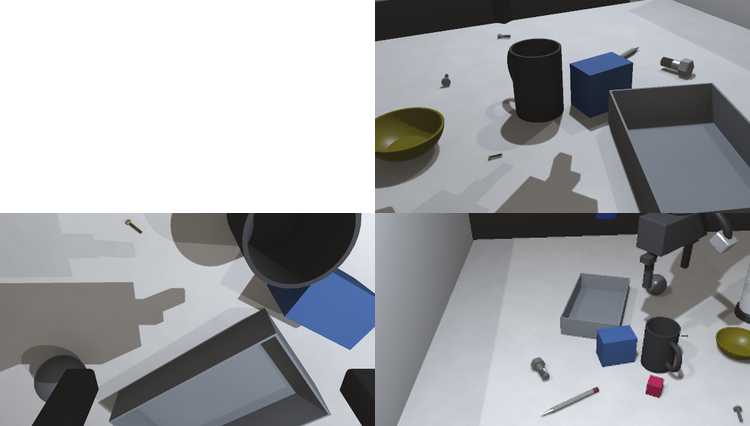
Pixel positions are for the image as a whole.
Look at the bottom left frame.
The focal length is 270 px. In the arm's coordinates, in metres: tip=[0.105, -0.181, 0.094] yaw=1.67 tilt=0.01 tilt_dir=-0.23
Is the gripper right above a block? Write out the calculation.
Block: pixel (330, 307)
Going straight down, the gripper lands at: (205, 258)
Error right in the image ≈ 0.098 m
Error up in the image ≈ -0.021 m
Image right, in the arm's axes = (cos(yaw), sin(yaw)) = (cos(1.67), sin(1.67)) = (-0.099, 0.995)
Image up, in the arm's axes = (-sin(yaw), cos(yaw)) = (-0.995, -0.099)
Move = error right × image right + error up × image up = 0.098 × (-0.099, 0.995) + (-0.021) × (-0.995, -0.099) = (0.011, 0.100) m
Goal = tip + move = (0.105, -0.181) + (0.011, 0.100) = (0.116, -0.081) m
Length of the move = √(0.011² + 0.100²) = 0.101 m
Lined up (within 0.02 m)? 0.101 ≥ 0.02, so no
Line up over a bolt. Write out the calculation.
Bolt: pixel (133, 226)
Going straight down, the gripper lands at: (205, 258)
Error right in the image ≈ -0.066 m
Error up in the image ≈ 0.031 m
Image right, in the arm's axes = (cos(yaw), sin(yaw)) = (cos(1.67), sin(1.67)) = (-0.099, 0.995)
Image up, in the arm's axes = (-sin(yaw), cos(yaw)) = (-0.995, -0.099)
Move = error right × image right + error up × image up = -0.066 × (-0.099, 0.995) + 0.031 × (-0.995, -0.099) = (-0.024, -0.069) m
Goal = tip + move = (0.105, -0.181) + (-0.024, -0.069) = (0.081, -0.250) m
Length of the move = √((-0.024)² + (-0.069)²) = 0.073 m
Lined up before the move (within 0.02 m)? 0.073 ≥ 0.02, so no
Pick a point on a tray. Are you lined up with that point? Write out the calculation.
Tray: pixel (228, 386)
Going straight down, the gripper lands at: (205, 258)
Error right in the image ≈ 0.032 m
Error up in the image ≈ -0.167 m
Image right, in the arm's axes = (cos(yaw), sin(yaw)) = (cos(1.67), sin(1.67)) = (-0.099, 0.995)
Image up, in the arm's axes = (-sin(yaw), cos(yaw)) = (-0.995, -0.099)
Move = error right × image right + error up × image up = 0.032 × (-0.099, 0.995) + (-0.167) × (-0.995, -0.099) = (0.163, 0.048) m
Goal = tip + move = (0.105, -0.181) + (0.163, 0.048) = (0.268, -0.133) m
Length of the move = √(0.163² + 0.048²) = 0.170 m
Lined up (within 0.02 m)? 0.170 ≥ 0.02, so no
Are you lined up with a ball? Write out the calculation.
Ball: pixel (53, 373)
Going straight down, the gripper lands at: (205, 258)
Error right in the image ≈ -0.160 m
Error up in the image ≈ -0.109 m
Image right, in the arm's axes = (cos(yaw), sin(yaw)) = (cos(1.67), sin(1.67)) = (-0.099, 0.995)
Image up, in the arm's axes = (-sin(yaw), cos(yaw)) = (-0.995, -0.099)
Move = error right × image right + error up × image up = -0.160 × (-0.099, 0.995) + (-0.109) × (-0.995, -0.099) = (0.124, -0.148) m
Goal = tip + move = (0.105, -0.181) + (0.124, -0.148) = (0.229, -0.329) m
Length of the move = √(0.124² + (-0.148)²) = 0.193 m
Lined up (within 0.02 m)? 0.193 ≥ 0.02, so no
